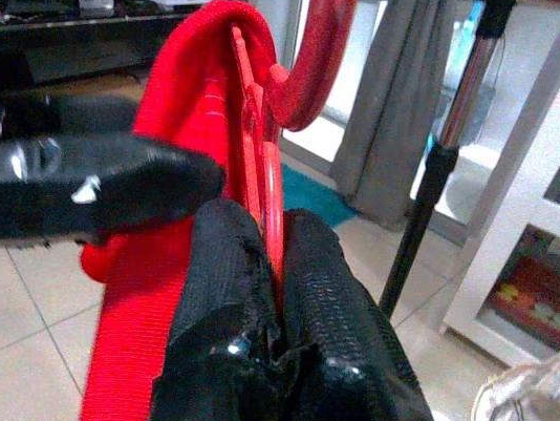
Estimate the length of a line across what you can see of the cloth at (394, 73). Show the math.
True size ≈ 22.5 cm
Opposite edges: (366, 65), (441, 87)
Size in the image = sqrt((441 - 366)^2 + (87 - 65)^2) = 78 px
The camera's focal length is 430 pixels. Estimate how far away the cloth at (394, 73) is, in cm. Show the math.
Distance = focal length * true size / size in the image = 430 * 22.5 / 78 = 124.0 cm
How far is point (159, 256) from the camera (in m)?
0.13
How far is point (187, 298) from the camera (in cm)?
6.5
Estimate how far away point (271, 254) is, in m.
0.08
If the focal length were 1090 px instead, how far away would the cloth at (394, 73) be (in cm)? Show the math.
Distance = focal length * true size / size in the image = 1090 * 22.5 / 78 = 314.4 cm
